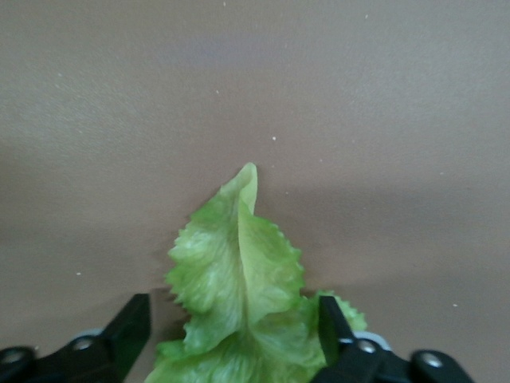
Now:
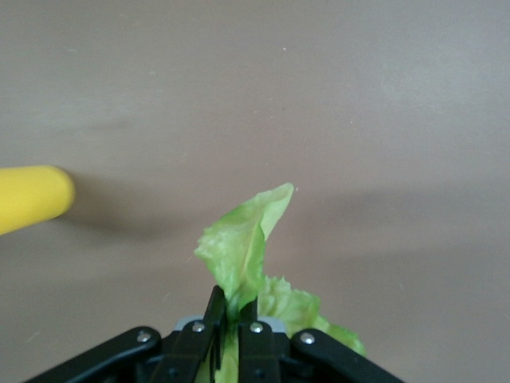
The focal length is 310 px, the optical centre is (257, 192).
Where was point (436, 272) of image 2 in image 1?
out of view
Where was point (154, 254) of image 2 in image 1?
[2, 275]
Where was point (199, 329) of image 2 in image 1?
on the gripper
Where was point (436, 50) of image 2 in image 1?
out of view
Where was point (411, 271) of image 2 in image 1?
[475, 285]
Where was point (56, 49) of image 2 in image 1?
out of view
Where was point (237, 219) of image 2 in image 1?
moved
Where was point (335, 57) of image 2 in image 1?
out of view
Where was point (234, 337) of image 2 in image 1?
moved
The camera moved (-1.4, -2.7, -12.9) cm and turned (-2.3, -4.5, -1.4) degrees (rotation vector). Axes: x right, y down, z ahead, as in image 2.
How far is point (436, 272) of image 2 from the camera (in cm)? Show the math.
In image 1: out of view, so can't triangulate
Estimated depth ~ 28.9 cm
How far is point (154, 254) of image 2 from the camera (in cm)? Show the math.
In image 1: (2, 275)
Lens distortion: small
Corrected for the turn = (2, 275) rotated by (2.3, 4.5, 1.4) degrees = (41, 252)
Disparity in x = 41 - 154 = -113 px
Pixels from centre = 41 - 257 = -216 px
Depth = (focal length * move right - pixels from centre * move ahead) / disparity = (310 * (-1.4) - (-216) * (-12.9)) / (-113) = (-434 - 2786.4) / (-113) = -3220.4 / (-113) = 28.5 cm
